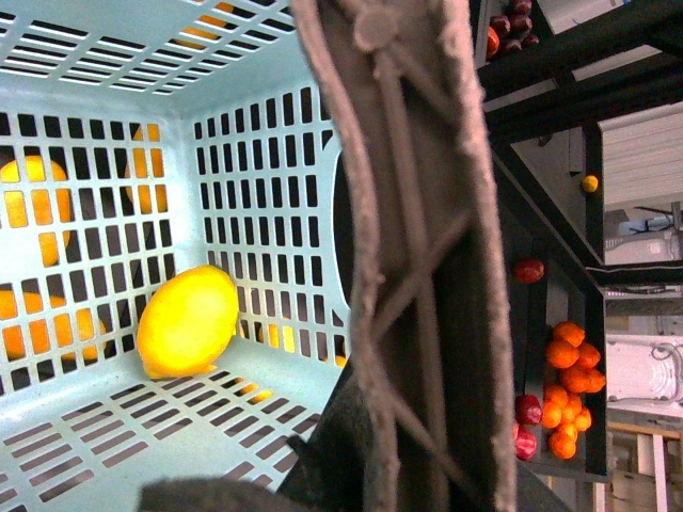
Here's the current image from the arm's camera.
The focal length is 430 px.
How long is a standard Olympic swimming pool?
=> It is 50 metres long.
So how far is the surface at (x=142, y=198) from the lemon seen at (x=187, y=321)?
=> They're about 3.9 in apart.
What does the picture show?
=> It shows a robot gripper's close-up view of a pale blue plastic crate with a yellow fruit in it, next to dark trays of orange and red fruit.
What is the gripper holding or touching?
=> Nothing that can be clearly seen
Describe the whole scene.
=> A dark gripper finger reaches down beside a pale blue slatted plastic crate with a yellow fruit inside, and more yellow and orange shapes show through its slots. On the right, dark trays hold orange and red fruit. Beyond them are a pale floor and some white equipment.
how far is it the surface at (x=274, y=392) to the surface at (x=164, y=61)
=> 8.8 in
